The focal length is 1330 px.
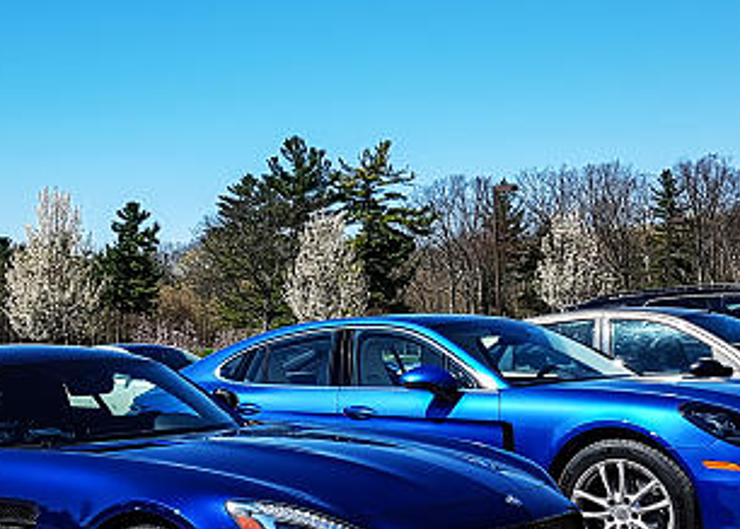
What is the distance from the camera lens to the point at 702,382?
785cm

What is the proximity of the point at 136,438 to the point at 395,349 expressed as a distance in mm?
2860

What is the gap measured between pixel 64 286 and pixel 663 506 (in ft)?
210

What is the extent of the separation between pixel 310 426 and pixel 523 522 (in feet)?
5.62

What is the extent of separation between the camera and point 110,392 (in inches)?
229

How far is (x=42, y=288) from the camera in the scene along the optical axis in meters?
67.7

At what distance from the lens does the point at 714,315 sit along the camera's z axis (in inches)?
388

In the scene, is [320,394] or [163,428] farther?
[320,394]

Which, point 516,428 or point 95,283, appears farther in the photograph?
point 95,283

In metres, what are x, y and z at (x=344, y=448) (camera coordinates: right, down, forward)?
(-0.10, 0.74, 5.38)

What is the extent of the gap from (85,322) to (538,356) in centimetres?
6204

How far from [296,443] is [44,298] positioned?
64.5 m

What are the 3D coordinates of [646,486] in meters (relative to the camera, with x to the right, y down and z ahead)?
(1.45, 1.17, 7.03)

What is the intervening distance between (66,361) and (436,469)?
73.6 inches

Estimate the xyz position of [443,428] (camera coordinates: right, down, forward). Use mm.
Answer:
(417, 935, 7580)

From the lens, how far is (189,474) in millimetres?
4773

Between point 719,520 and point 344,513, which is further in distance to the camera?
point 719,520

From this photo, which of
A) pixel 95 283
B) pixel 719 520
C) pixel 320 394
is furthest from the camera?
pixel 95 283

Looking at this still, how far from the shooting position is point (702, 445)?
687 cm

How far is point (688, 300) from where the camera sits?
38.7 feet

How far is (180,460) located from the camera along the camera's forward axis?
497 cm

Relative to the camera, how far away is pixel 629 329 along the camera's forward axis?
372 inches

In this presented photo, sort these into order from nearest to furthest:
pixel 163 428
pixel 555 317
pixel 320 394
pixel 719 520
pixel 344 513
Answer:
pixel 344 513 → pixel 163 428 → pixel 719 520 → pixel 320 394 → pixel 555 317
